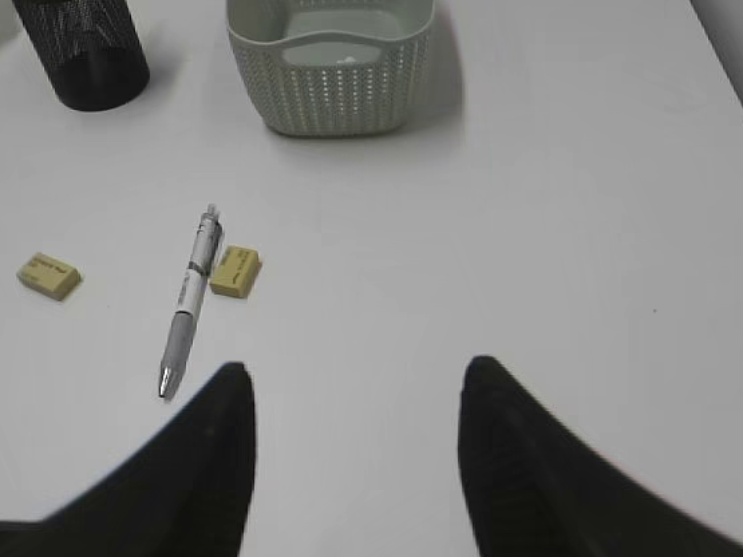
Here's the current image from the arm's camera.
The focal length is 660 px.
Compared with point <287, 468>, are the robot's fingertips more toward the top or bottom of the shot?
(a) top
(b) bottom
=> a
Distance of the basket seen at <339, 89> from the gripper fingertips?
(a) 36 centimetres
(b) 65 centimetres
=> a
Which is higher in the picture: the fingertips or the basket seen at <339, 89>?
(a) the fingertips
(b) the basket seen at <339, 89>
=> b
